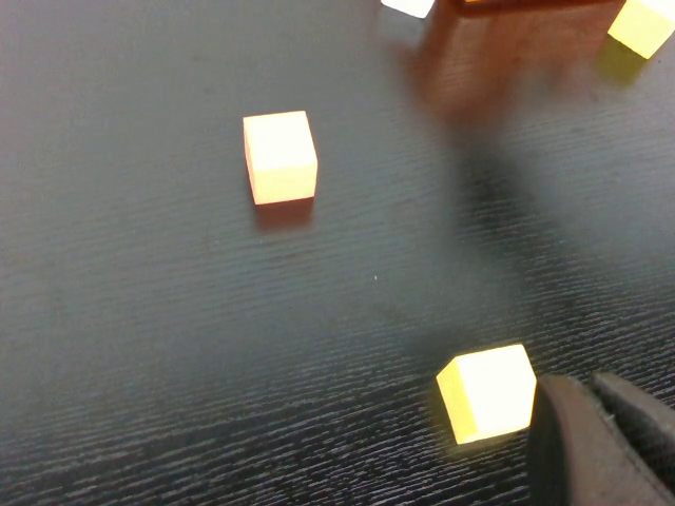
What's the distance to pixel (259, 269) from the camera position? A rough figure will do. Reply in plain English.
Answer: The distance between the lens and pixel (259, 269) is 36 cm.
For this image, determine the depth of pixel (427, 462). A rough figure will do. Reply in plain English.
Answer: Along the camera's viewing axis, pixel (427, 462) is 32 cm out.
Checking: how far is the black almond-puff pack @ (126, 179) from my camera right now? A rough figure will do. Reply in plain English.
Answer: I can't answer that: there isn't a black almond-puff pack in the photo.
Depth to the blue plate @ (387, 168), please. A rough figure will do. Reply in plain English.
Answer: There isn't a blue plate in this view.
Where in the image can you see a yellow cube?
Answer: (487, 393)
